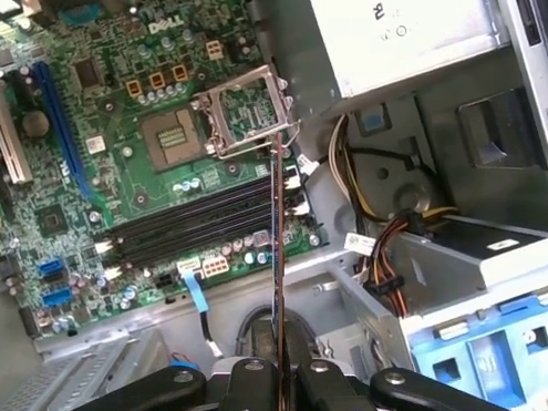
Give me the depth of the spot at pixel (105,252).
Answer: 32.5 centimetres
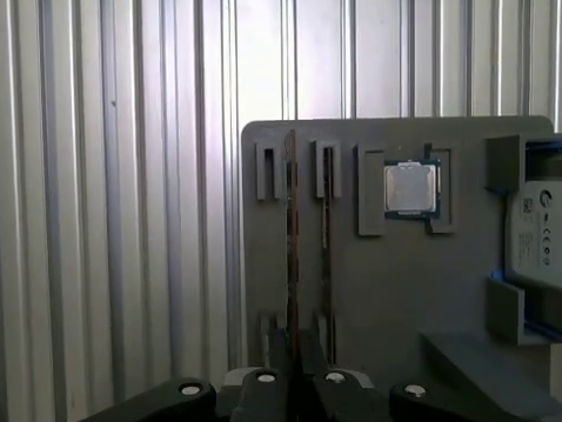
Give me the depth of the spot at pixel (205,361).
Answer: 31.2 centimetres
